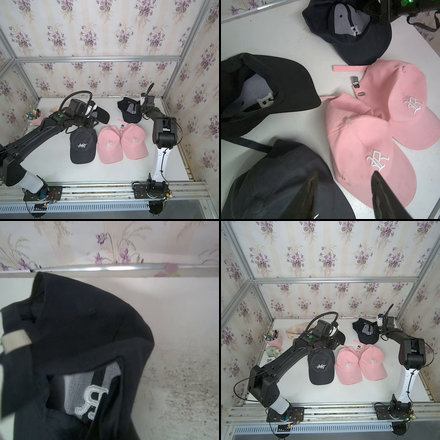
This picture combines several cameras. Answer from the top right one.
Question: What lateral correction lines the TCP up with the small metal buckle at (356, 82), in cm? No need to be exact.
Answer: right by 3 cm

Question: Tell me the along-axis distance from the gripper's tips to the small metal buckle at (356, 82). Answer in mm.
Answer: around 294 mm

